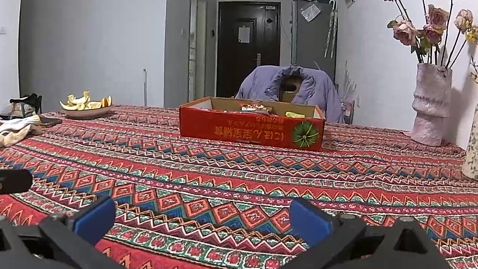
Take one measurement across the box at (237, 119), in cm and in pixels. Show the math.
Real size: about 32.1 cm
Edge pixels: (179, 113), (323, 129)
Size in the image = sqrt((323 - 179)^2 + (129 - 113)^2) = 145 px
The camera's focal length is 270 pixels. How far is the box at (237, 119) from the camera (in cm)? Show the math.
Depth = focal length * real size / size in the image = 270 * 32.1 / 145 = 59.8 cm
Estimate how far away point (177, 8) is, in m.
3.19
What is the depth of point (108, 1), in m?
3.04
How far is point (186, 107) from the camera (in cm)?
61.9
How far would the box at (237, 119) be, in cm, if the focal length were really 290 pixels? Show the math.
Depth = focal length * real size / size in the image = 290 * 32.1 / 145 = 64.2 cm
